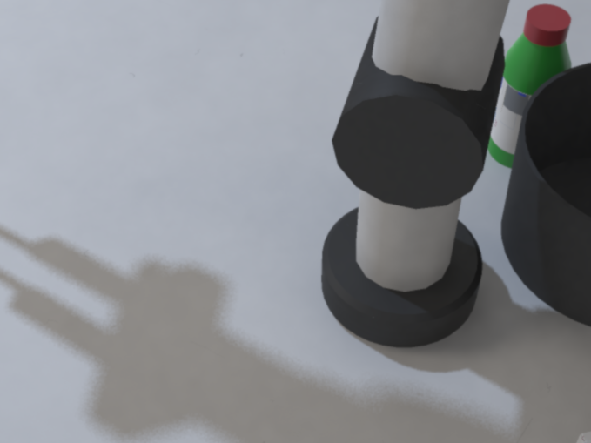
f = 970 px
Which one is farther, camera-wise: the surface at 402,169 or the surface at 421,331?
the surface at 421,331
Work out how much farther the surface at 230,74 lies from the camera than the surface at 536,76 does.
14 cm
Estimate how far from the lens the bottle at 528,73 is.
67 cm
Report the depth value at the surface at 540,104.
66 cm
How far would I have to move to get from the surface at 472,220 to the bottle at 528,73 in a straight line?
11 cm
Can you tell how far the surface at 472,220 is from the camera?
70 cm
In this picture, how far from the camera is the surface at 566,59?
67 cm
